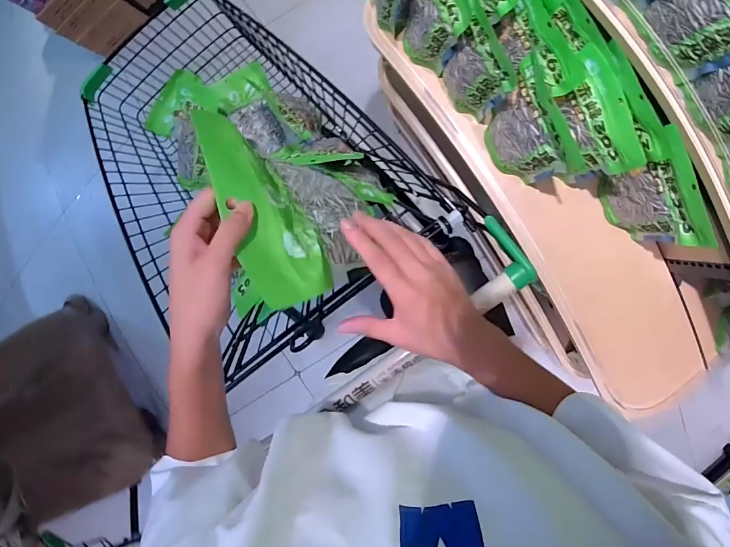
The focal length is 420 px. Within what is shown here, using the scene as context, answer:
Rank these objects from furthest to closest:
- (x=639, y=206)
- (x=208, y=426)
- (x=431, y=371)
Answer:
1. (x=639, y=206)
2. (x=431, y=371)
3. (x=208, y=426)

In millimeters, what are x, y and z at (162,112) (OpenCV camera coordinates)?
(-500, -409, 892)

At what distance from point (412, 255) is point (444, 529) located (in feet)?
0.72

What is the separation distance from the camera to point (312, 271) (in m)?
0.32

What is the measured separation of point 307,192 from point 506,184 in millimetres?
437

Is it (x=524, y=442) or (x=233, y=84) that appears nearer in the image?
(x=524, y=442)

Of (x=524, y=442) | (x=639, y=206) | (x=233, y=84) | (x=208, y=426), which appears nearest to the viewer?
(x=524, y=442)

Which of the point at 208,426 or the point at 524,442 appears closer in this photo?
the point at 524,442

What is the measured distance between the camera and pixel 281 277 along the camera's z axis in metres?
0.31

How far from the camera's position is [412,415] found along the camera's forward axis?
363mm

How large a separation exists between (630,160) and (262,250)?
47.9cm

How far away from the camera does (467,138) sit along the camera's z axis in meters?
0.69

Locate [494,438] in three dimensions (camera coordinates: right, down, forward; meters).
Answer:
(0.101, 0.127, 0.294)

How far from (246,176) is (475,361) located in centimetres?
24.3

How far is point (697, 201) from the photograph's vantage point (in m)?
0.43

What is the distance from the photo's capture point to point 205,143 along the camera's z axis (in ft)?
0.97

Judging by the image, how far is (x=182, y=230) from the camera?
28.4 centimetres

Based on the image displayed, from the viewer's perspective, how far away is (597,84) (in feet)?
1.55

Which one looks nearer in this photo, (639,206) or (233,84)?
(639,206)

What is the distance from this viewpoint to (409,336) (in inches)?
13.67

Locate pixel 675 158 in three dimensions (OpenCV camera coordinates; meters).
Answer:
(0.425, -0.173, 0.443)

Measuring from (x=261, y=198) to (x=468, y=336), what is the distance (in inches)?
8.06

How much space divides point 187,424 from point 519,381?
0.30 m
